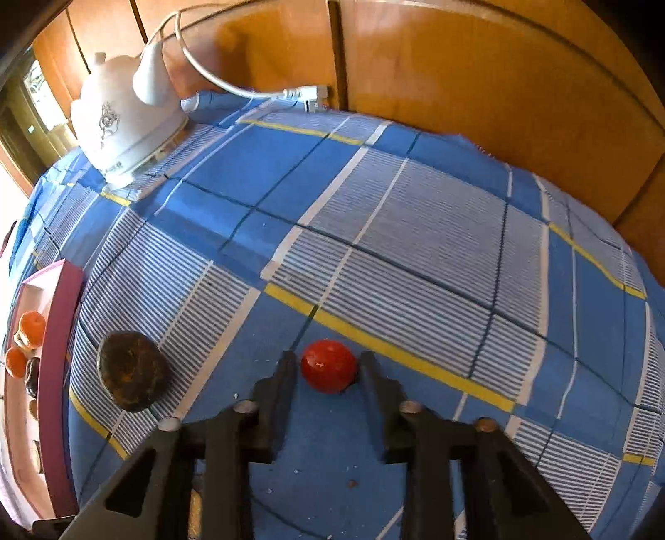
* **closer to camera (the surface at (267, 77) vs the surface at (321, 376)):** surface at (321, 376)
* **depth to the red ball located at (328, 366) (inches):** 4.3
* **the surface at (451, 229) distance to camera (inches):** 6.1
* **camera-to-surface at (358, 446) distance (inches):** 4.3
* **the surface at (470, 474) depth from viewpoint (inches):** 2.1
